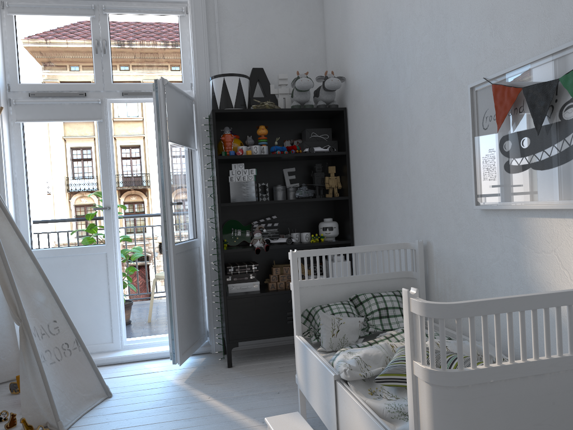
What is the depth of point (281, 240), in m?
3.385
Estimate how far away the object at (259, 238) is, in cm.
326.0
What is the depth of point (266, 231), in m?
3.514
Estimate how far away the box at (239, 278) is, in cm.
342.4
